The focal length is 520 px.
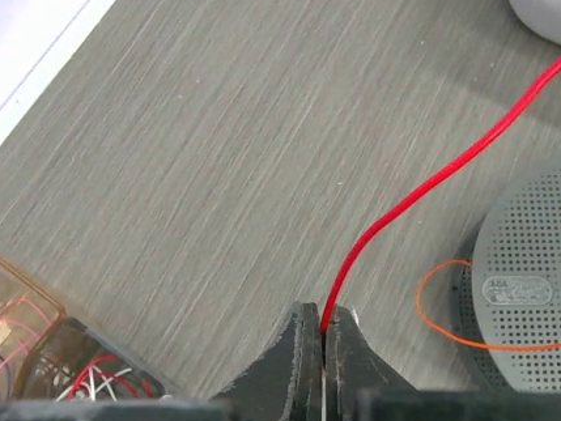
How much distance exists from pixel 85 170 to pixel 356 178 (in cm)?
22.1

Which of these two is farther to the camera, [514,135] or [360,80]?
[360,80]

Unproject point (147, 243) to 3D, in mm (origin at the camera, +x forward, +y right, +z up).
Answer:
(411, -103, -27)

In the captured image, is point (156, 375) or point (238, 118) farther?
point (238, 118)

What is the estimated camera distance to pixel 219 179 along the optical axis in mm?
426

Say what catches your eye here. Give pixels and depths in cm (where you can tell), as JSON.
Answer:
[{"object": "clear container", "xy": [5, 310]}, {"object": "grey spool", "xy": [542, 218], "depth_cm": 32.0}, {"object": "worktop", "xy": [241, 94], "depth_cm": 45.3}]

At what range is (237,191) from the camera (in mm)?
420

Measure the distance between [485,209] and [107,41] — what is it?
0.36 m

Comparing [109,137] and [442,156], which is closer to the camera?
[442,156]

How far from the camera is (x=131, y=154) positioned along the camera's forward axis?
0.44 m

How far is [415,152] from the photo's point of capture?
418 millimetres

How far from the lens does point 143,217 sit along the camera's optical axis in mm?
420

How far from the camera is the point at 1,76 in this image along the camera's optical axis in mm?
475

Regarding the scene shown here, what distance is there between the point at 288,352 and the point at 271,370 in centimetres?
1.0

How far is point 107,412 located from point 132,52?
19.04 inches

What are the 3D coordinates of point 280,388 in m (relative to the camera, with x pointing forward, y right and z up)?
(0.084, 0.000, -0.030)

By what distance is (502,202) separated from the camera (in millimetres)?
327

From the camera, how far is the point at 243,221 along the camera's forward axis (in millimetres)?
411
